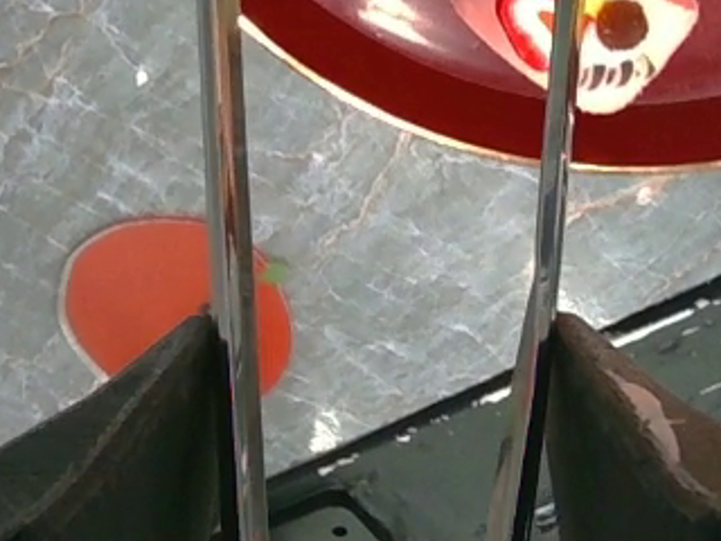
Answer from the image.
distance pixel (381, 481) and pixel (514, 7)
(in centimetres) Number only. 23.0
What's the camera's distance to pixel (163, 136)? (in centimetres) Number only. 30.3
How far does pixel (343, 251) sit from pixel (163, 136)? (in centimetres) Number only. 7.0
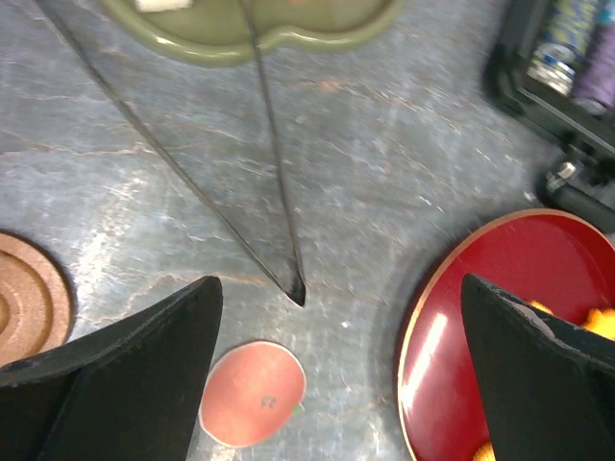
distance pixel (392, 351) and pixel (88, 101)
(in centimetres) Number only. 30.9
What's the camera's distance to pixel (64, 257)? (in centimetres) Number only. 29.7
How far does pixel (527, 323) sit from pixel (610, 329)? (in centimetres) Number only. 43.2
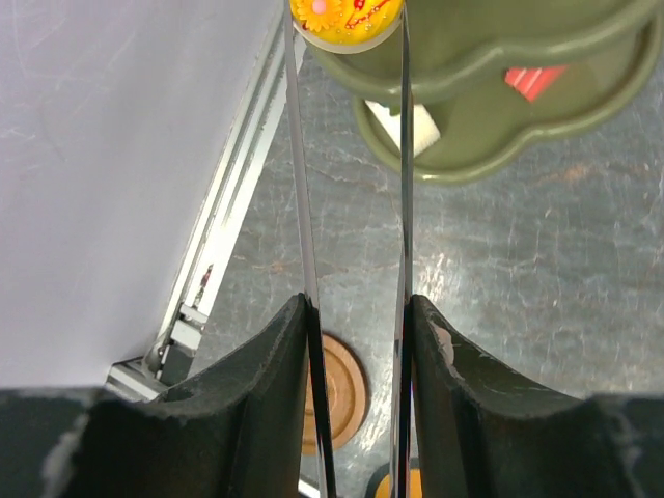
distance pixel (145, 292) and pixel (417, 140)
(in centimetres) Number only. 32.5
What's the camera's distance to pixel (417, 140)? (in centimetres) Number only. 36.6
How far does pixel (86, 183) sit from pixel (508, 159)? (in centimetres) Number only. 34.4
